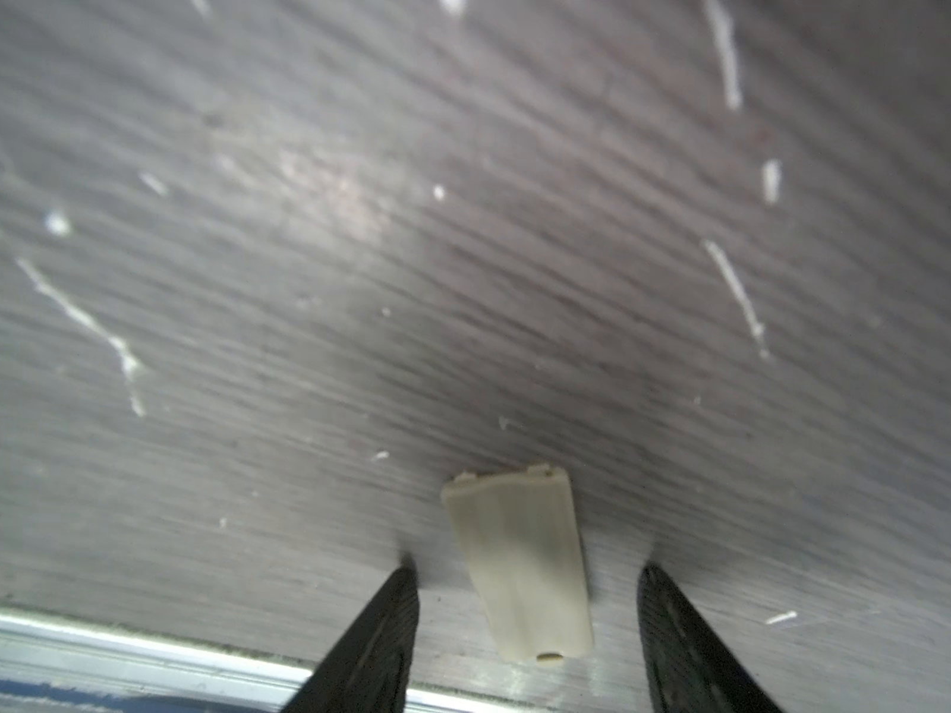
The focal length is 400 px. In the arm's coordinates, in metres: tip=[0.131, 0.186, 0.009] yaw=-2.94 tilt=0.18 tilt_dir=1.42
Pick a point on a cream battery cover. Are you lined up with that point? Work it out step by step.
Cream battery cover: at (519, 556)
Spot straight below the gripper: (524, 589)
Gap right in the image ≈ -0.001 m
Gap up in the image ≈ 0.018 m
Image right, in the arm's axes = (cos(yaw), sin(yaw)) = (cos(-2.94), sin(-2.94)) = (-0.980, -0.200)
Image up, in the arm's axes = (-sin(yaw), cos(yaw)) = (0.200, -0.980)
Move = gap right × image right + gap up × image up = -0.001 × (-0.980, -0.200) + 0.018 × (0.200, -0.980) = (0.005, -0.017) m
New position = tip + move = (0.131, 0.186) + (0.005, -0.017) = (0.136, 0.169) m
Length of the move = √(0.005² + (-0.017)²) = 0.018 m
Lined up (within 0.02 m)? 0.018 < 0.02, so yes
